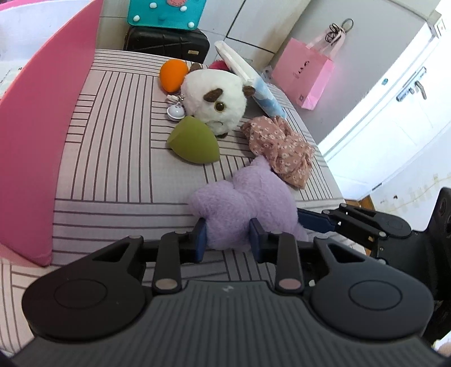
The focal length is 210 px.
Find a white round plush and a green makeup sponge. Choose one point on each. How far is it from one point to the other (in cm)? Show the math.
White round plush: at (217, 99), depth ≈ 19.3 cm
Green makeup sponge: at (194, 141), depth ≈ 19.3 cm
Offset across the image ≈ 4.6 cm
Depth offset = 19.3 − 19.3 = 0.0 cm
Straight-line distance = √(offset across the image² + depth offset²) = √(4.6² + 0.0²) = 4.6 cm
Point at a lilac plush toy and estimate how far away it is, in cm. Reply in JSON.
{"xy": [248, 203], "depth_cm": 16.3}
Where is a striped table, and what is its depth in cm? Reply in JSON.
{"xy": [118, 181], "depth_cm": 16.5}
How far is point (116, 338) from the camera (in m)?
0.034
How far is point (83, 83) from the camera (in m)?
0.198
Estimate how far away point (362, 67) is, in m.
0.632
